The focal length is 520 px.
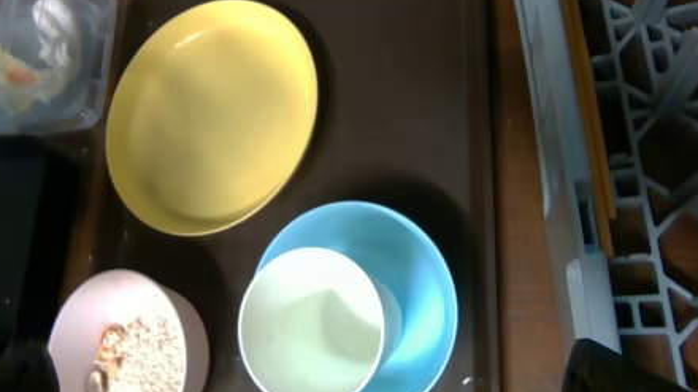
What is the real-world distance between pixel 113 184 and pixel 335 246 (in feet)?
0.689

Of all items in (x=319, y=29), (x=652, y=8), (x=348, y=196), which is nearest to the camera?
(x=652, y=8)

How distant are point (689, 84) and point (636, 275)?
95 mm

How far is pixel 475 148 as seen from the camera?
327 mm

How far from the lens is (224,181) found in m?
0.377

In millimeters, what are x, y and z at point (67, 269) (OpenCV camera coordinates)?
(-237, 62, 411)

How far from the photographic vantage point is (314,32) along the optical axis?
382 millimetres

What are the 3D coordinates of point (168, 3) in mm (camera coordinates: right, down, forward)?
(-158, -168, 437)

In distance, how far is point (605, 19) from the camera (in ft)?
0.994

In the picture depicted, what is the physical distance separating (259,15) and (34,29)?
0.183 m

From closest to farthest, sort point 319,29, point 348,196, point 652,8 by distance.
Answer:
point 652,8
point 348,196
point 319,29

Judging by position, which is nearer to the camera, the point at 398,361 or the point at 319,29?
the point at 398,361

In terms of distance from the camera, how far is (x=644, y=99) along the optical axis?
11.33 inches

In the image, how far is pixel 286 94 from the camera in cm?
37.5

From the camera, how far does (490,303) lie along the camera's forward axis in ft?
0.994

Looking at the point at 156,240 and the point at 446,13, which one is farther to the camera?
the point at 156,240

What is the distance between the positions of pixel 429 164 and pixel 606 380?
0.829 feet

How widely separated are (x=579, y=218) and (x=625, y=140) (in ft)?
0.344

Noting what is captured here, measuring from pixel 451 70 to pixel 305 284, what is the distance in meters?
0.170

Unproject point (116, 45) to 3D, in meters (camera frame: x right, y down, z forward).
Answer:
(-0.208, -0.135, 0.441)

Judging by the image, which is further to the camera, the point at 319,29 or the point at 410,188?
the point at 319,29

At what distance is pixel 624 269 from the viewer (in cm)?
27.7

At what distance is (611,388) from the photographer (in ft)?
0.279
